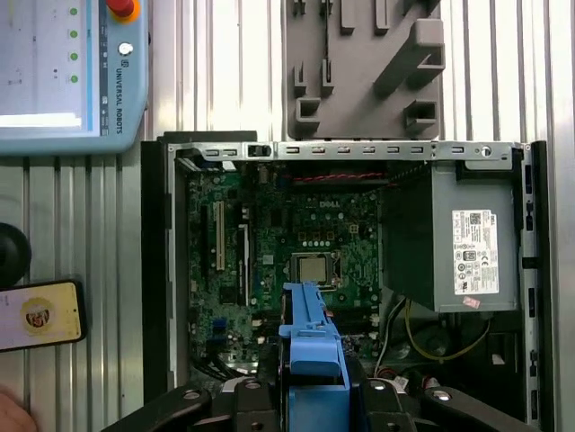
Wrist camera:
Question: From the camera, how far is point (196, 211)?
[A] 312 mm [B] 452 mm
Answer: [B] 452 mm

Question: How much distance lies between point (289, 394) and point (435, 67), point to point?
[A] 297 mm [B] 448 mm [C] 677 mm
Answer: [B] 448 mm

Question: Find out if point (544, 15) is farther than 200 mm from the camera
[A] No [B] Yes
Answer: [B] Yes

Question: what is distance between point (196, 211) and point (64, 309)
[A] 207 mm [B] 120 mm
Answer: [A] 207 mm

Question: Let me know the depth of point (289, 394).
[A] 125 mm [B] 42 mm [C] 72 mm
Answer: [A] 125 mm

